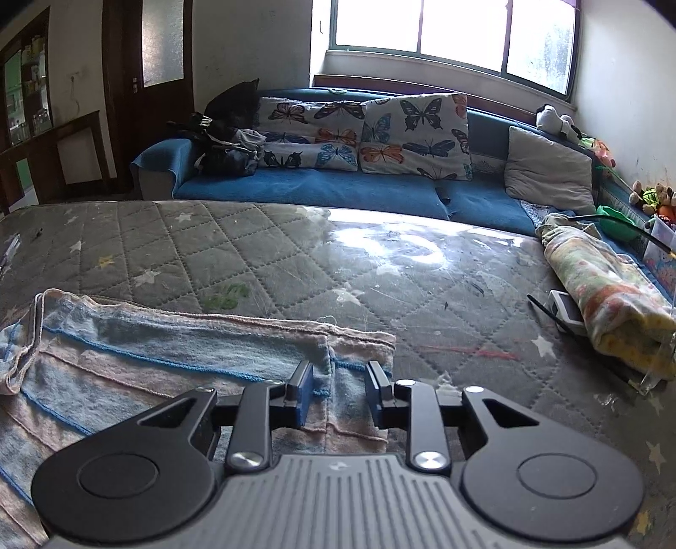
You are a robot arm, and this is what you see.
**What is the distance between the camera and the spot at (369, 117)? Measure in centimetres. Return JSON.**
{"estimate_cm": 143}

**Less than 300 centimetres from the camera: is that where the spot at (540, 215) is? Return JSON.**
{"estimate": true}

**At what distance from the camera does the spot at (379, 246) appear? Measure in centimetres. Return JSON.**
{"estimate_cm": 29}

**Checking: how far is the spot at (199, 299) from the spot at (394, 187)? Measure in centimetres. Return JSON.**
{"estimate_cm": 120}

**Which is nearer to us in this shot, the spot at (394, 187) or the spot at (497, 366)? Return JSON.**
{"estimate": "spot at (497, 366)"}

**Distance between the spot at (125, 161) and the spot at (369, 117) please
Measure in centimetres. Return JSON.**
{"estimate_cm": 199}

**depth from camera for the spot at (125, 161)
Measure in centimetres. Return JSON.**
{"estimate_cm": 199}

